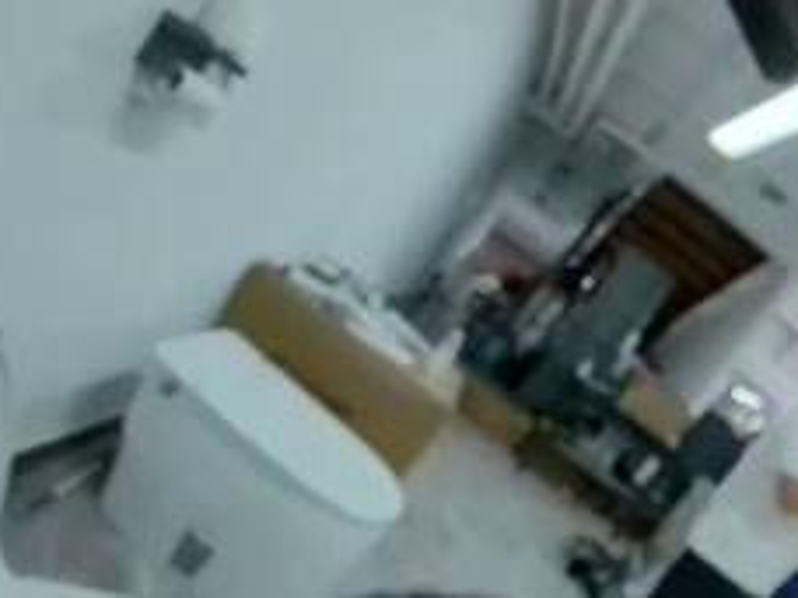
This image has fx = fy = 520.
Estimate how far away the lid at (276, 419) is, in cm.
120.5
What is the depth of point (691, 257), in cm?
419.8
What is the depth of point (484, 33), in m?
2.06
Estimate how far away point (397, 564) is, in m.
1.82
